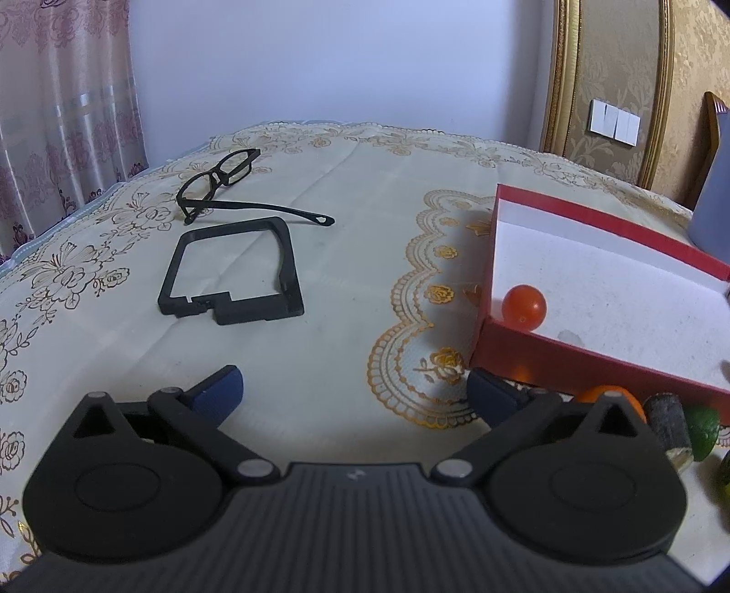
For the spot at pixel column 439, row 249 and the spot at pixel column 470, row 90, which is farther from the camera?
spot at pixel column 470, row 90
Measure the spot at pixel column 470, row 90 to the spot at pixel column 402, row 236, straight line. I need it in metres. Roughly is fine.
0.73
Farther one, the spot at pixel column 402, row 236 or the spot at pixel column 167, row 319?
spot at pixel column 402, row 236
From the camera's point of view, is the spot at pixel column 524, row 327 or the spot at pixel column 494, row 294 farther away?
spot at pixel column 494, row 294
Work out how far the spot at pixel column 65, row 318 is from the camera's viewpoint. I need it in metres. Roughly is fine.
0.18
